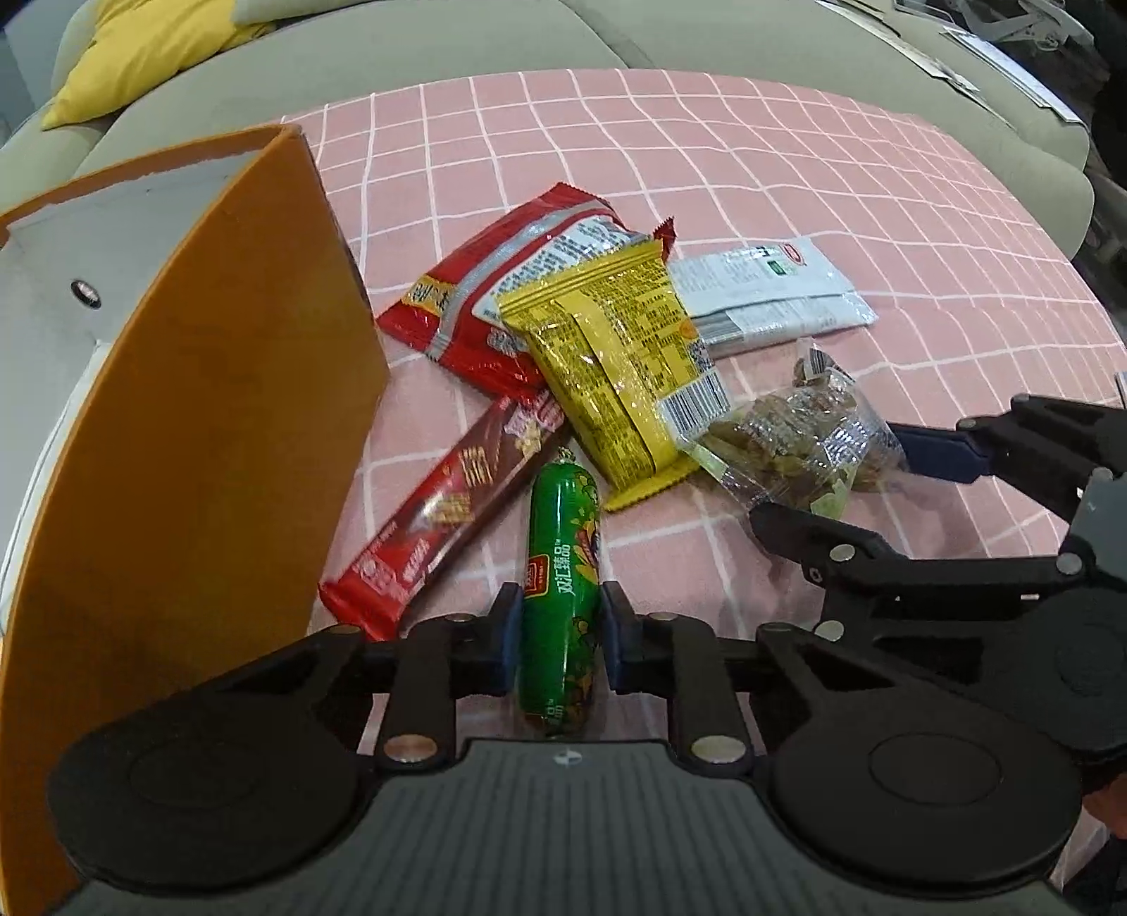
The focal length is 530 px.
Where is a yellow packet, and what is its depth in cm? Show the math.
Location: (620, 354)
Edges: (575, 266), (670, 486)
Span in pixels = sqrt((670 - 575)^2 + (486 - 266)^2) = 240 px
Real span ≈ 8.6 cm
Distance from the camera = focal length * real span / span in pixels = 530 * 8.6 / 240 = 19.0 cm
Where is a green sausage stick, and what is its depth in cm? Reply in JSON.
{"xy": [561, 583], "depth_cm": 14.2}
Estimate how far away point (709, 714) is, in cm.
6.8
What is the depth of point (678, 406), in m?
0.18
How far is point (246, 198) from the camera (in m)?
0.09
